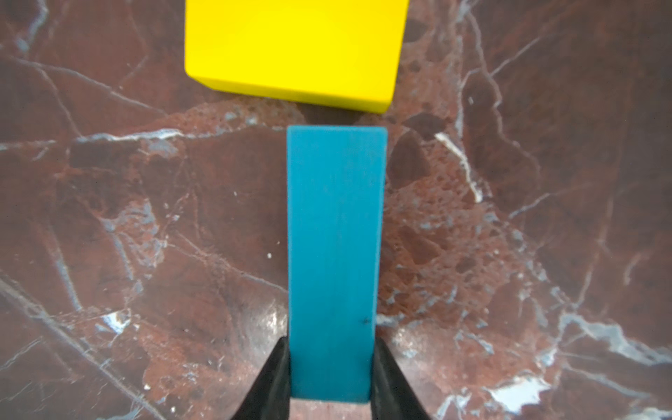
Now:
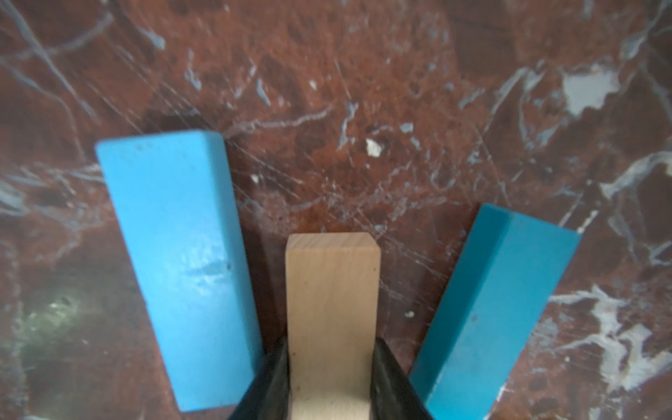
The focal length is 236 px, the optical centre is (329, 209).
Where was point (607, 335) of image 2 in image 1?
out of view
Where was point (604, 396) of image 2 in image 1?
out of view
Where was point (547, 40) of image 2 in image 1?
[463, 376]
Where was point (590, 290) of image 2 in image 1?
out of view
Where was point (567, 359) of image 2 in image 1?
out of view
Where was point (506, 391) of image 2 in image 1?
out of view
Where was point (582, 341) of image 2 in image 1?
out of view
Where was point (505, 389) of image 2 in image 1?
out of view
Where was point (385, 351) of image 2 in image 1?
on the gripper
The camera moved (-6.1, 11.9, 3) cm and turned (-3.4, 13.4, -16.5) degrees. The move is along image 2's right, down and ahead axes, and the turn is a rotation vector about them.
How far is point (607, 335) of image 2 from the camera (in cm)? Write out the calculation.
In image 1: out of view, so can't triangulate
Depth by eye ≈ 11.2 cm
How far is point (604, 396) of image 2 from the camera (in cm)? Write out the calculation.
In image 1: out of view, so can't triangulate
Depth by eye ≈ 12.2 cm
